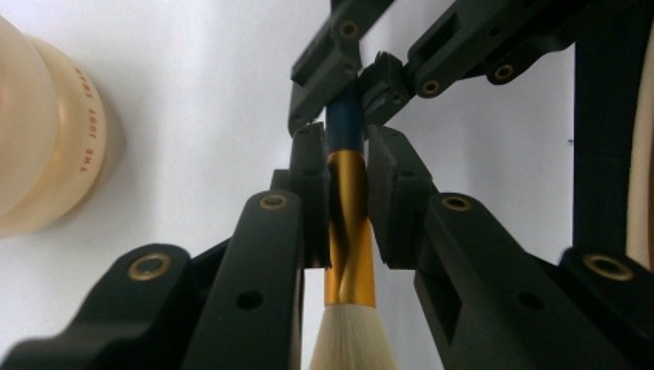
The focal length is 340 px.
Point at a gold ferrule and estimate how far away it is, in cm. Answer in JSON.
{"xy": [350, 273], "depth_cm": 9.1}
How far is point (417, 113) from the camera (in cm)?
18.6
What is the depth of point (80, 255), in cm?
18.0
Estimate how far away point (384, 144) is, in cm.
9.3
